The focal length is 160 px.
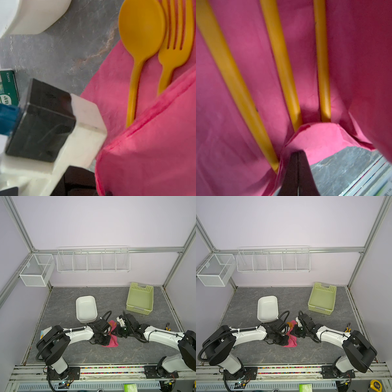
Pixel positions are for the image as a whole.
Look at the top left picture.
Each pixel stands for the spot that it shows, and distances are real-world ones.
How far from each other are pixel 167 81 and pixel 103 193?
84mm

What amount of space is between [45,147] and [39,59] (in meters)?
0.249

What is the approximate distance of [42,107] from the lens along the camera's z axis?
0.241 ft

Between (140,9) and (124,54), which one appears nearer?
(140,9)

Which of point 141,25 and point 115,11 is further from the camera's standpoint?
point 115,11

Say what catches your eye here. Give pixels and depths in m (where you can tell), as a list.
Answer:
- white tub (29, 2): 0.164 m
- single paper napkin (180, 144)

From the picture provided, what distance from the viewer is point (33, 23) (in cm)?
20.5

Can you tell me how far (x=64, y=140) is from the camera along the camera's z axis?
8.1cm

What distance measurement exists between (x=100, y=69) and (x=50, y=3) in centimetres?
8.4

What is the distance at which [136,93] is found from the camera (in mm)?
144

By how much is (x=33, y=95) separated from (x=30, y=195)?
62mm

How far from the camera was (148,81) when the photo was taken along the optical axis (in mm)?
136

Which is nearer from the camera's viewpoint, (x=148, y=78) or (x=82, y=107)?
(x=82, y=107)

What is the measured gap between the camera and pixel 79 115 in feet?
0.282

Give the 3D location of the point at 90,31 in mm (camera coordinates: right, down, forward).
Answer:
(-7, -68, 186)

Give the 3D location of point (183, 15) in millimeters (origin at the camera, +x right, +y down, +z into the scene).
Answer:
(55, -49, 106)

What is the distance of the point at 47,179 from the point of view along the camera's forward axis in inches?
3.49

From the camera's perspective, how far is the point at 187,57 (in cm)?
10.8
